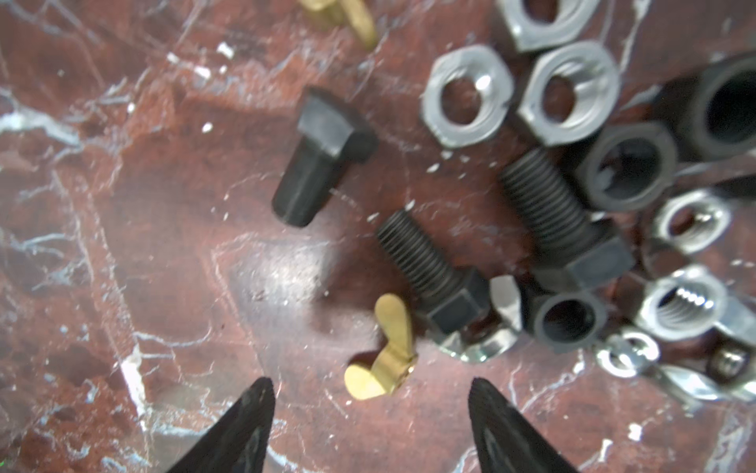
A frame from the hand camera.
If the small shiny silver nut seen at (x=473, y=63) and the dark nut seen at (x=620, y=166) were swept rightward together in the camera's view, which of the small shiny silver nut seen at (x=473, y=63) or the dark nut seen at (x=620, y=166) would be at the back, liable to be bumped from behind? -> The small shiny silver nut
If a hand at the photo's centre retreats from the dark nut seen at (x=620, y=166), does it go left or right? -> Left
